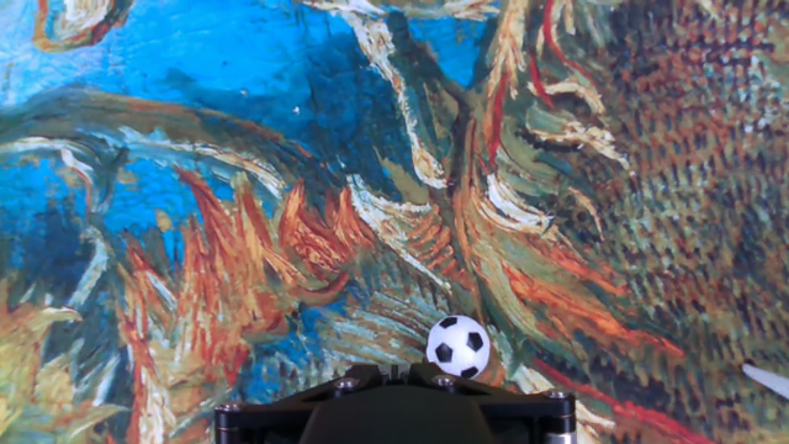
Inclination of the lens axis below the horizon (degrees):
83 degrees
